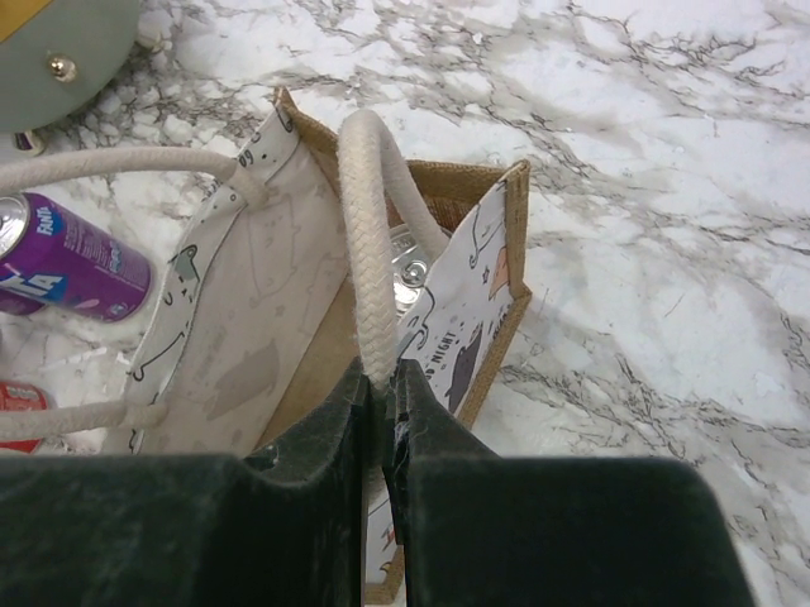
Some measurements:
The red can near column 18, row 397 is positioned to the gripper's left.
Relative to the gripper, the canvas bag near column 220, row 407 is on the left.
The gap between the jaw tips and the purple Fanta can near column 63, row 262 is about 284 mm.
